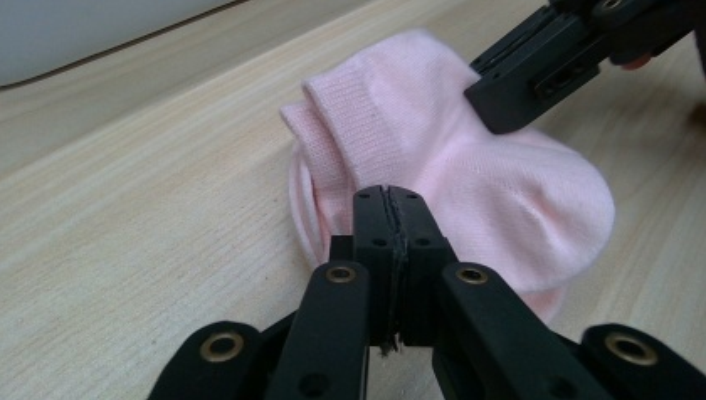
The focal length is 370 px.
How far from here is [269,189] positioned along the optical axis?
0.13 meters

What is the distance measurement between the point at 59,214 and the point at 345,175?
0.10 metres

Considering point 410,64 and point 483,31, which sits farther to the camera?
point 483,31

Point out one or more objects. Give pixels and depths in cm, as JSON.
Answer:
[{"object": "sock", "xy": [468, 190], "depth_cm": 10.4}]

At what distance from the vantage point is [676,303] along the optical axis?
0.12 metres

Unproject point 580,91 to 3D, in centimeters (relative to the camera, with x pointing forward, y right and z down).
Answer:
(18.2, 11.4, -5.5)

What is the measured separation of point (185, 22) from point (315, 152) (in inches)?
5.22

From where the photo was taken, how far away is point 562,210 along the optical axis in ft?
0.31

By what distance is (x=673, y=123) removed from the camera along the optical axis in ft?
0.57

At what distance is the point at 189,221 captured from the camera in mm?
121

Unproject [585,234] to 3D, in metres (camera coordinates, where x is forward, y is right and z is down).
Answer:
(0.094, 0.060, 0.009)

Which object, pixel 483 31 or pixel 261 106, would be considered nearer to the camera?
pixel 261 106

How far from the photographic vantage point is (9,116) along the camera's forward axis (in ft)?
0.46

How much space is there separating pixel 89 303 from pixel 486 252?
11.3cm

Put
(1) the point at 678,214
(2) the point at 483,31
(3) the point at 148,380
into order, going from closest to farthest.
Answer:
(3) the point at 148,380 → (1) the point at 678,214 → (2) the point at 483,31

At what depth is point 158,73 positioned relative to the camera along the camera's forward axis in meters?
0.16

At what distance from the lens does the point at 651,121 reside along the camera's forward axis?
0.17 meters

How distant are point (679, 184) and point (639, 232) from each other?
39 mm
